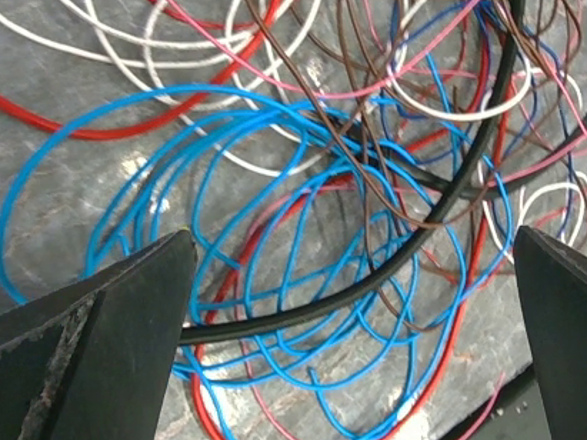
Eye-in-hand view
Range to the spot at <564, 210>? In inches, please. Answer: about 11.8 in
Given 3 in, is the spot at <316, 79> nearer the camera than that? True or false? Answer: false
Please identify which of the spot at <254, 187> and the spot at <383, 432> is nearest the camera. Answer: the spot at <254, 187>
quick q: the spot at <570, 252> under 10 in from the cam? True or false? Answer: true
Let me know the depth of the spot at <519, 177>. In inches, please. Answer: about 10.2 in
Estimate the distance between the camera and the spot at <164, 297>. In inches, please. Answer: about 5.3 in
